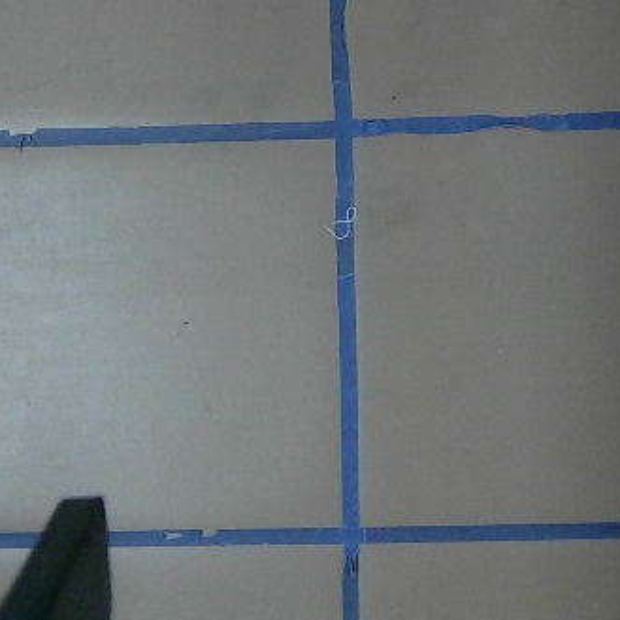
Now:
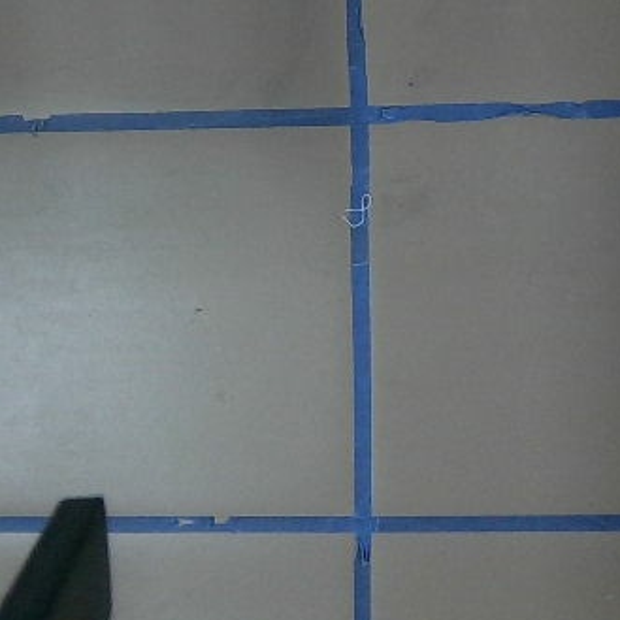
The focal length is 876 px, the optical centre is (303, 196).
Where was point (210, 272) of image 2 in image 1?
[196, 285]
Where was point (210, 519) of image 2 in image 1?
[198, 532]
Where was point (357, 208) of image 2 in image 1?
[342, 220]
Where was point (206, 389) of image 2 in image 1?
[193, 402]
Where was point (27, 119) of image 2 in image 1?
[13, 134]
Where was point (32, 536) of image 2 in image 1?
[21, 550]
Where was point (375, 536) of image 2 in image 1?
[363, 547]
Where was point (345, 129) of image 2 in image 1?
[330, 142]
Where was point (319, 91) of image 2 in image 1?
[304, 105]
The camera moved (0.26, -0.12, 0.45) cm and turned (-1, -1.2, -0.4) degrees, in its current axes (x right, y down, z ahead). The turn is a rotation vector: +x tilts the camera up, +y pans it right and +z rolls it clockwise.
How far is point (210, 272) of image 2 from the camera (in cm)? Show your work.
Same point in image 1: (196, 285)
Lens distortion: small
With the camera's turn undone = (196, 285) rotated by (1, 1.2, 0.4) degrees = (214, 269)
Disparity in x = 214 - 210 = 4 px, too small to triangulate
Depth ~ 50.5 cm
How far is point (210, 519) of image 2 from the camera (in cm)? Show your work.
Same point in image 1: (198, 532)
Lens distortion: small
With the camera's turn undone = (198, 532) rotated by (1, 1.2, 0.4) degrees = (215, 513)
Disparity in y = 513 - 519 = -6 px, too small to triangulate
Depth ~ 52.1 cm
